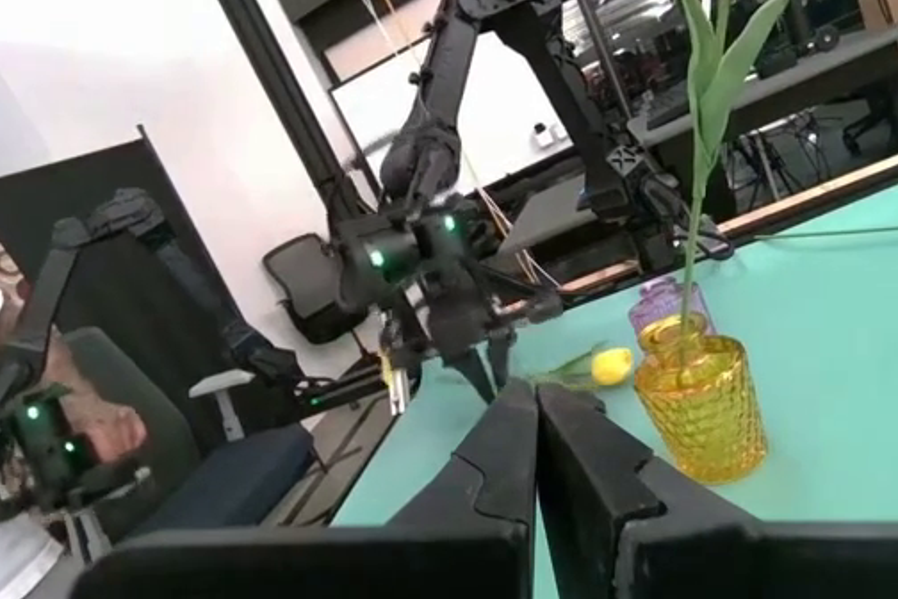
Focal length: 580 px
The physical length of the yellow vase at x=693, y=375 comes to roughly 11 centimetres.
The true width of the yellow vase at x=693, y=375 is 7 centimetres.
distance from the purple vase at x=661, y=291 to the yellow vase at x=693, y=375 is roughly 16 centimetres
